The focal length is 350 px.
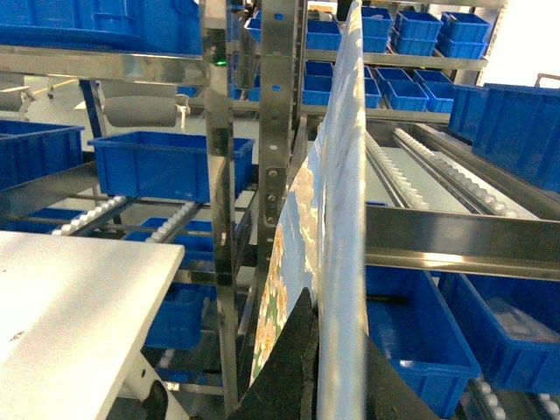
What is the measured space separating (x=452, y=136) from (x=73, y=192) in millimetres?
1316

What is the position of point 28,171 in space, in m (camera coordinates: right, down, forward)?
(-0.824, -0.147, 1.102)

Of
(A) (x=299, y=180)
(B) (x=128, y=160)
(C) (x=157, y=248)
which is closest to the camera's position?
(A) (x=299, y=180)

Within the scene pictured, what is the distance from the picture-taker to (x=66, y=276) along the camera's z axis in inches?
23.23

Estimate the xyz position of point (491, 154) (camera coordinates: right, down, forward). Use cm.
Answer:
(48.6, -15.1, 83.2)

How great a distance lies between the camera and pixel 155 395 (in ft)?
2.393

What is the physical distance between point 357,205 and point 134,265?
628mm

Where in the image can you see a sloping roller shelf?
[438, 167]

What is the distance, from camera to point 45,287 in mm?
565

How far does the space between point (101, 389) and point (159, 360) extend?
2.147 ft

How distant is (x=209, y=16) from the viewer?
0.455 m

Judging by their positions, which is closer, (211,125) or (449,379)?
(211,125)

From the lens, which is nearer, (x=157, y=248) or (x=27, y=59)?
(x=27, y=59)

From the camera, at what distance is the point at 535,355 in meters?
0.815

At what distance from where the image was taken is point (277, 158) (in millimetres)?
591

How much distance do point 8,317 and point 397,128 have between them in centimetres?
121.8

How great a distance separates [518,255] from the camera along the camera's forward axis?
53.7cm

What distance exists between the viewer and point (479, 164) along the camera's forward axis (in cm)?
84.4
